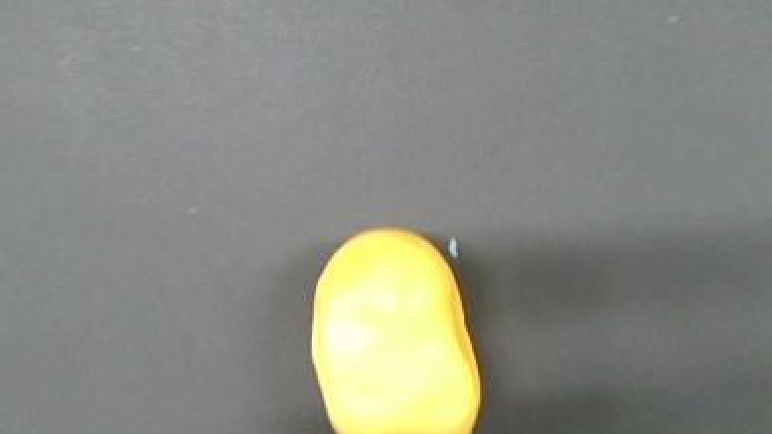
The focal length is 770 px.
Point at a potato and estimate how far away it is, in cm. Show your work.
Pixel: (396, 349)
Opposite edges: (315, 373), (469, 334)
Size in pixels = sqrt((469 - 315)^2 + (373 - 334)^2) = 159 px
Real size: about 5.8 cm
Depth = focal length * real size / size in pixels = 770 * 5.8 / 159 = 28.1 cm
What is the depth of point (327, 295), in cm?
28.2
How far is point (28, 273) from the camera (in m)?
0.320
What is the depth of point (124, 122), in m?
0.307
